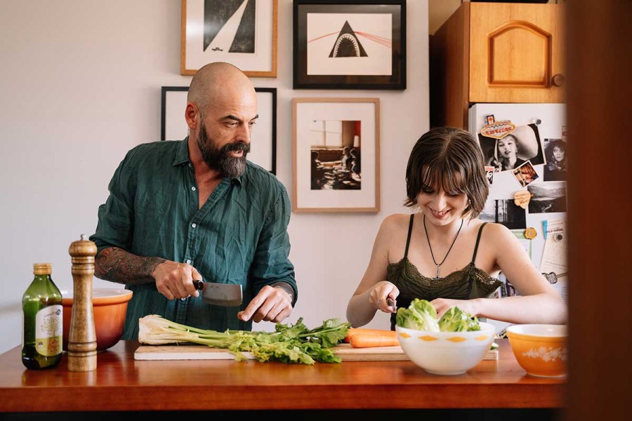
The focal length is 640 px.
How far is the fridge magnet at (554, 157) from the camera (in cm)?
310.2
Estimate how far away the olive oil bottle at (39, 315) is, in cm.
144.3
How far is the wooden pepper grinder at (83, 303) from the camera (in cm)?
144.2
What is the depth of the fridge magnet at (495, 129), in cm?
309.2
